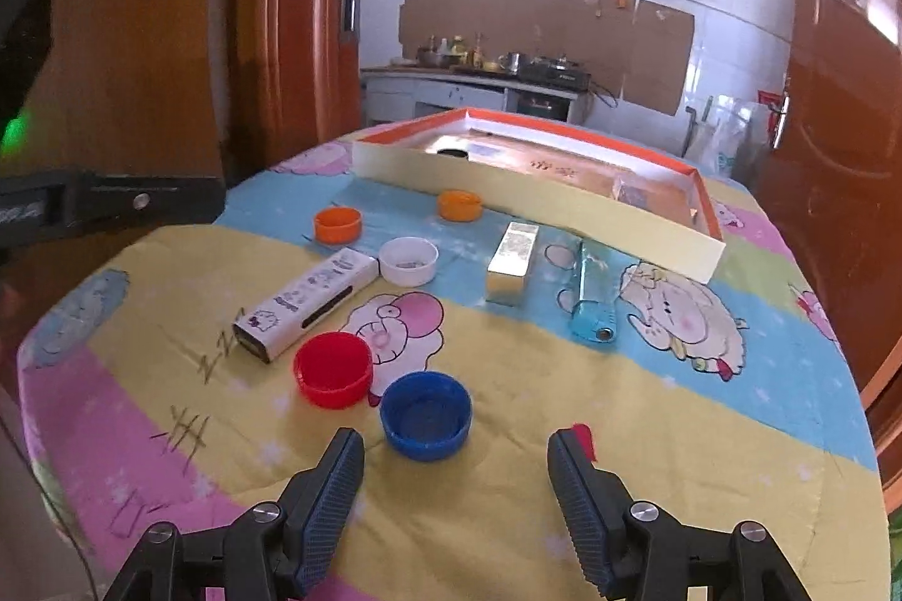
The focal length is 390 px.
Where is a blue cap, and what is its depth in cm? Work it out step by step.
Position in the image: (426, 416)
Endpoints: (425, 370), (425, 462)
Size in the image = 462 − 370 = 92 px
Physical size ≈ 3.2 cm
Distance = focal length × physical size ÷ size in the image = 390 × 3.2 ÷ 92 = 13.6 cm
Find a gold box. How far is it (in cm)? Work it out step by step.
Position in the image: (511, 264)
Endpoints: (491, 258), (529, 267)
Size in the image = √((529 − 491)² + (267 − 258)²) = 39 px
Physical size ≈ 1.9 cm
Distance = focal length × physical size ÷ size in the image = 390 × 1.9 ÷ 39 = 19.0 cm
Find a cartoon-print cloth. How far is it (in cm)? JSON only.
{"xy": [592, 383], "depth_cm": 15.4}
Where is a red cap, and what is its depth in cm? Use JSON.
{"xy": [333, 369], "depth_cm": 14.8}
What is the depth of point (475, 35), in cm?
183.6
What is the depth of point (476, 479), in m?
0.120
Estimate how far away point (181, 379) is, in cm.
13.5
